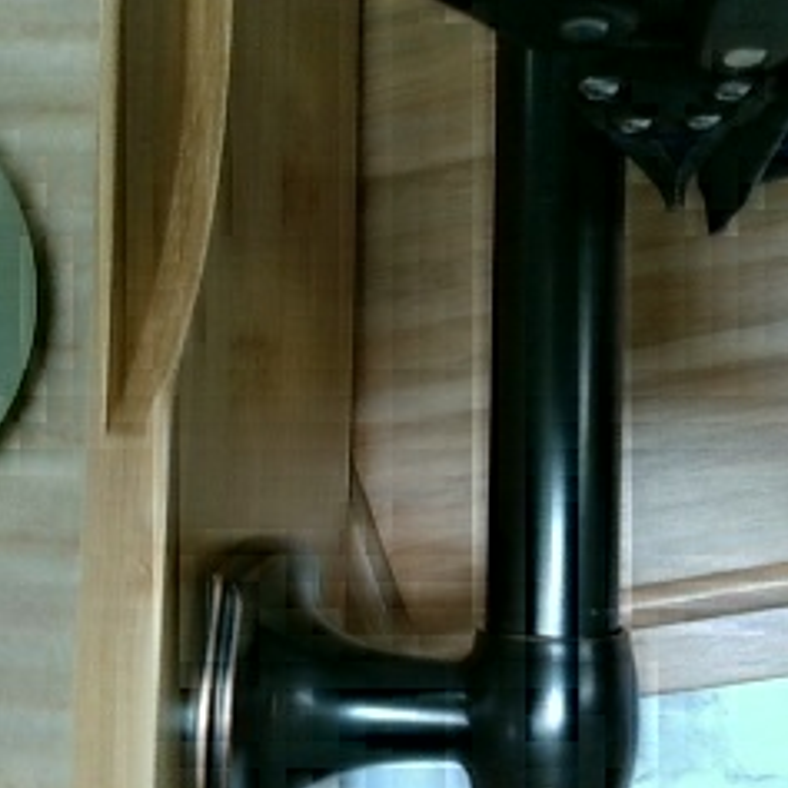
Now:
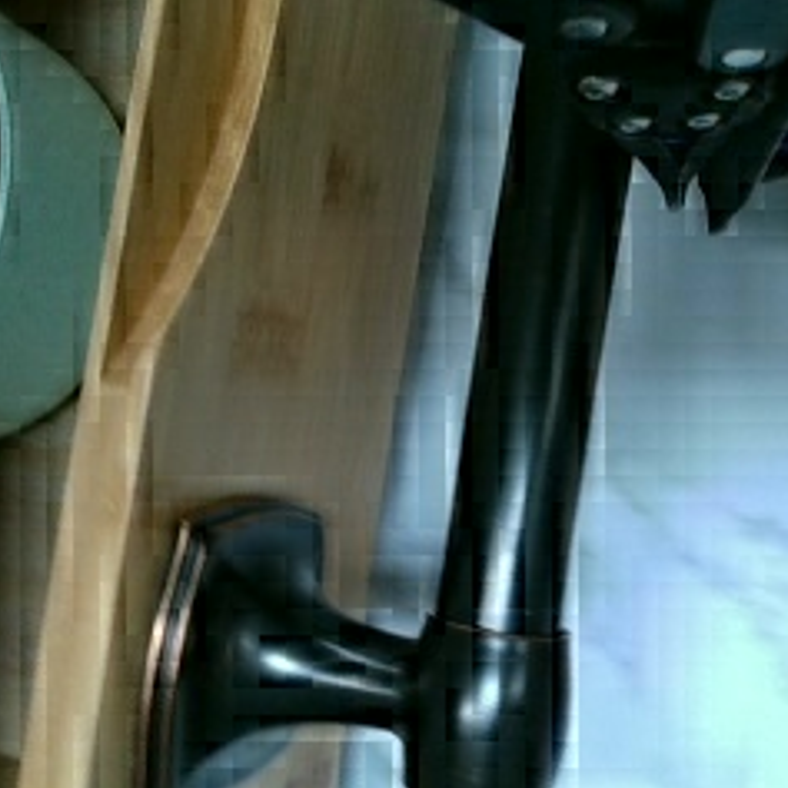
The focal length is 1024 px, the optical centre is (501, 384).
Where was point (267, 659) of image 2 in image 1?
moved
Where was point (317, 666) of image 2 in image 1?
moved
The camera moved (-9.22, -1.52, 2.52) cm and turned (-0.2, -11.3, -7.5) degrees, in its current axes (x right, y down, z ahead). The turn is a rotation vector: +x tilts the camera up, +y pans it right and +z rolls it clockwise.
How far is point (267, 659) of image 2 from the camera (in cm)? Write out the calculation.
In image 1: it moved, so can't triangulate
Depth ≈ 14.4 cm
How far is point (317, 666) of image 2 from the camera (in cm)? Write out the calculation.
In image 1: it moved, so can't triangulate
Depth ≈ 14.4 cm
